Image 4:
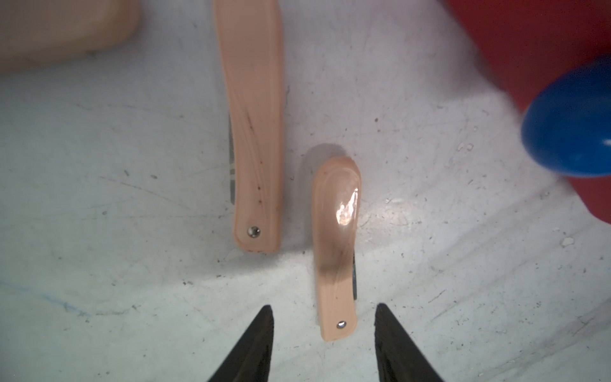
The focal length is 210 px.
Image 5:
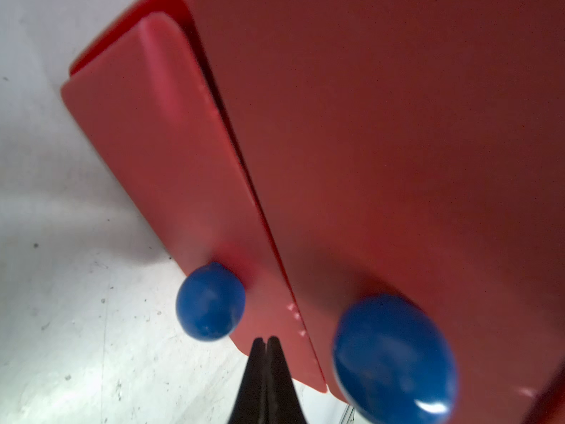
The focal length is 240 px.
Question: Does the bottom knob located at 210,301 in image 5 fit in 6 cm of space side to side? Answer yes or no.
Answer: Yes.

